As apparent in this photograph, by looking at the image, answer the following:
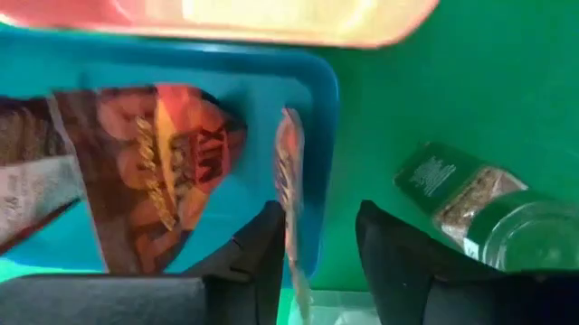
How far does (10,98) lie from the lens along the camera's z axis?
126 mm

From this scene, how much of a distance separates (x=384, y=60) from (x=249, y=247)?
6.98 inches

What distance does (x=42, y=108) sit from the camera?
5.48 inches

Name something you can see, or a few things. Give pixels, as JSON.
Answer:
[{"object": "dark brown-orange packet", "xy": [291, 181]}]

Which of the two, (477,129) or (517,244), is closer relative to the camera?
(517,244)

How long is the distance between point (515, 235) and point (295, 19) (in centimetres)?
16.9

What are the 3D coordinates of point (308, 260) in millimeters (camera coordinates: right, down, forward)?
(10, 54, 167)

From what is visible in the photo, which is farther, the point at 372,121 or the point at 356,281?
the point at 356,281

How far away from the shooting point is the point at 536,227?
109 millimetres

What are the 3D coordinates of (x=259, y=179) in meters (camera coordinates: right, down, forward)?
(-0.025, 0.011, 0.223)

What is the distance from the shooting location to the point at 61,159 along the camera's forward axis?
0.507ft

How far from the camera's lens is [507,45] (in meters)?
0.198

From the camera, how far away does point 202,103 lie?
15.8 centimetres

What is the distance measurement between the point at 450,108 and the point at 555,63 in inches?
2.96

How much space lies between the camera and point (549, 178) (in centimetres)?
22.0

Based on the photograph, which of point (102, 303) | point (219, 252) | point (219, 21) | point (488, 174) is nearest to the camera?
point (102, 303)

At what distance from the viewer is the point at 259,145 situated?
0.216 m
